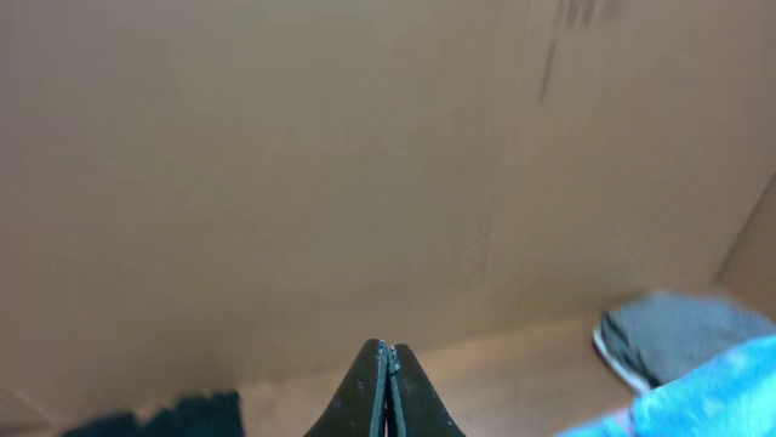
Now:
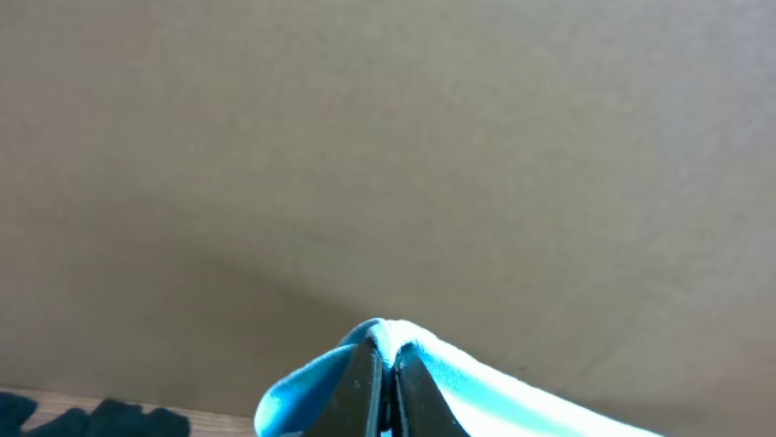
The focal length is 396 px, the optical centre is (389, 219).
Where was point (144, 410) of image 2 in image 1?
[205, 395]
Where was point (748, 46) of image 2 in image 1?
[388, 20]
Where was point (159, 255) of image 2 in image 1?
[155, 278]
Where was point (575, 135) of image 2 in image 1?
[334, 105]
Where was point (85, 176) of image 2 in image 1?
[92, 248]
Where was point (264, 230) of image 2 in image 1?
[203, 236]
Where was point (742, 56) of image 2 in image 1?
[390, 25]
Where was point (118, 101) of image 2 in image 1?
[88, 199]
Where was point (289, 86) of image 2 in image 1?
[166, 153]
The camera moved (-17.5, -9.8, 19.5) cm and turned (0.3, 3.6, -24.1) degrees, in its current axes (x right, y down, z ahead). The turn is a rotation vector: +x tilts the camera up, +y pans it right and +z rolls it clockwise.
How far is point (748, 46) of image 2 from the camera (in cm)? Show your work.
In image 1: (388, 20)
Lens distortion: small
Without the rotation = (388, 20) rotated by (-0.3, -3.6, 24.1) degrees = (444, 35)
Parallax in x = 444 - 748 = -304 px
Pixels from centre = 444 - 389 = 55 px
Depth = (focal length · move right - pixels from centre · move ahead) / parallax = (396 · (-17.5) - 55 · 19.5) / (-304) = (-6930 - 1072.5) / (-304) = -8002.5 / (-304) = 26.3 cm
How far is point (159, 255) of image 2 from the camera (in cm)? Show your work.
In image 1: (155, 278)
Lens distortion: small
Without the rotation = (155, 278) rotated by (-0.3, -3.6, 24.1) degrees = (116, 172)
Parallax in y = 172 - 255 = -83 px
Pixels from centre = 172 - 219 = -47 px
Depth = (focal length · move down - pixels from centre · move ahead) / parallax = (396 · (-9.8) - (-47) · 19.5) / (-83) = (-3880.8 - (-916.5)) / (-83) = -2964.3 / (-83) = 35.7 cm
